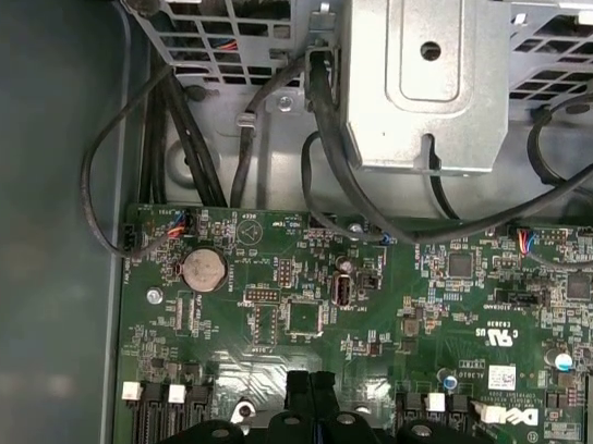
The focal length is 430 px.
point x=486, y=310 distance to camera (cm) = 20.9
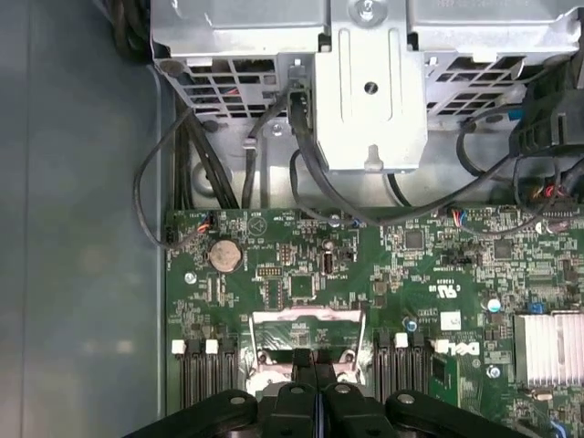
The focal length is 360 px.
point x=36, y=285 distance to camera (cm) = 11.9
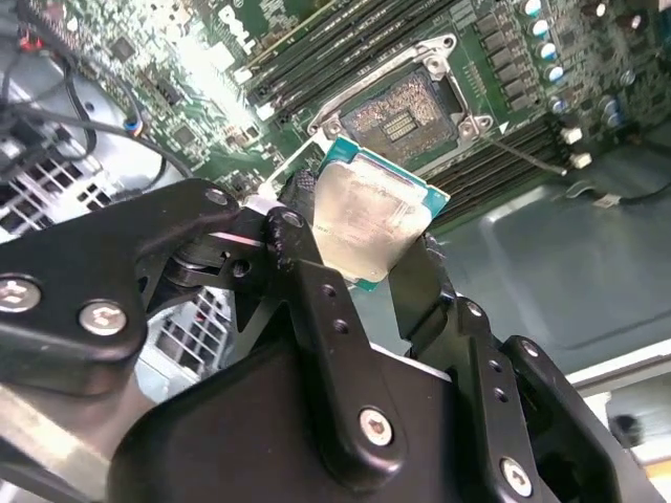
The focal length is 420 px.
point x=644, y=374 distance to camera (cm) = 17.5
